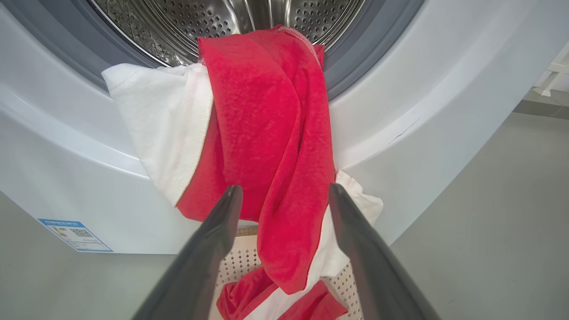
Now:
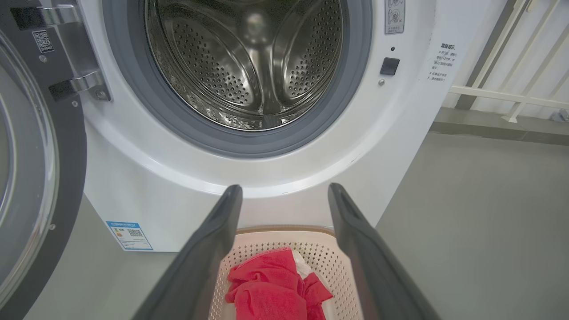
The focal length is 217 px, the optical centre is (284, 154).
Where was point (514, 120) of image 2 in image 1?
[548, 93]
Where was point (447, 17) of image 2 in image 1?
out of view
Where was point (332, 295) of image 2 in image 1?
[346, 309]
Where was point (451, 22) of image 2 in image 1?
out of view
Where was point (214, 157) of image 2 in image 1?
hidden
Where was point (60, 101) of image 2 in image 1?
out of view
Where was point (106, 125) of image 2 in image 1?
out of view
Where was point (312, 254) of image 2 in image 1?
hidden
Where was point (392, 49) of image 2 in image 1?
out of view
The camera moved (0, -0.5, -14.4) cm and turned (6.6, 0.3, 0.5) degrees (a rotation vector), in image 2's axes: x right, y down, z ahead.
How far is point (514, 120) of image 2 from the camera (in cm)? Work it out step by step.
Same point in image 1: (548, 93)
Lens distortion: too large to triangulate
Depth: about 124.7 cm
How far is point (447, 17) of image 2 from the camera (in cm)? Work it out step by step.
Same point in image 1: out of view, so can't triangulate
Depth: about 24.7 cm
